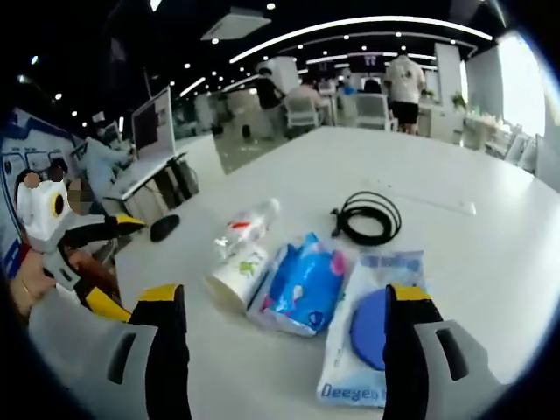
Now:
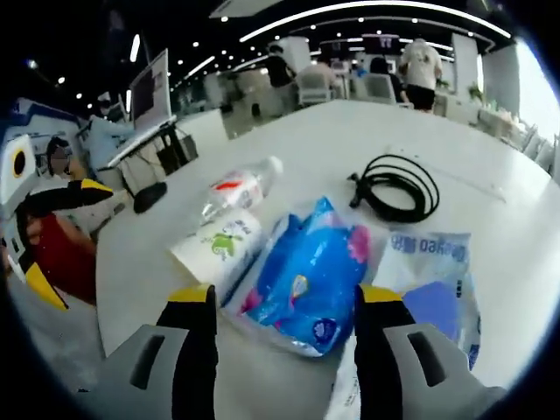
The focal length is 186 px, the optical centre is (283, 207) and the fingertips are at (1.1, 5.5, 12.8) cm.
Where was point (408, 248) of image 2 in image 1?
[372, 264]
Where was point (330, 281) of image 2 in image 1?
[318, 288]
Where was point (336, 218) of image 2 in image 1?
[321, 246]
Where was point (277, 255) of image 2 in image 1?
[281, 273]
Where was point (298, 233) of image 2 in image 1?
[295, 257]
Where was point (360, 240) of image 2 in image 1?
[339, 260]
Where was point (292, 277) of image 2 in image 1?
[292, 286]
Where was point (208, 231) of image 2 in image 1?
[235, 260]
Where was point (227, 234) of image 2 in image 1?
[248, 262]
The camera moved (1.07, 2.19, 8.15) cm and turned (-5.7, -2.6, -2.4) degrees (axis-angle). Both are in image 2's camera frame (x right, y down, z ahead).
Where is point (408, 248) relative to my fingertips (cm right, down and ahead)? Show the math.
Match in image 1: (372, 264)
Lens distortion: too large to triangulate
Depth by eye ≈ 14.5 cm
Right of the camera ≈ 11.9 cm
Down from the camera ≈ 3.9 cm
Offset = (right, down, depth) − fingertips = (11.9, 3.9, 14.5) − (1.1, 5.5, 12.8) = (10.8, -1.6, 1.7) cm
Between the fingers? no
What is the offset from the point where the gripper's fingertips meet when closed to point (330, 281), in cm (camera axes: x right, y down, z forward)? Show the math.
Match in image 1: (318, 288)
Lens distortion: too large to triangulate
Depth by eye ≈ 13.5 cm
Right of the camera ≈ 3.7 cm
Down from the camera ≈ 5.8 cm
Offset = (right, down, depth) − fingertips = (3.7, 5.8, 13.5) − (1.1, 5.5, 12.8) = (2.6, 0.3, 0.7) cm
Between the fingers? maybe
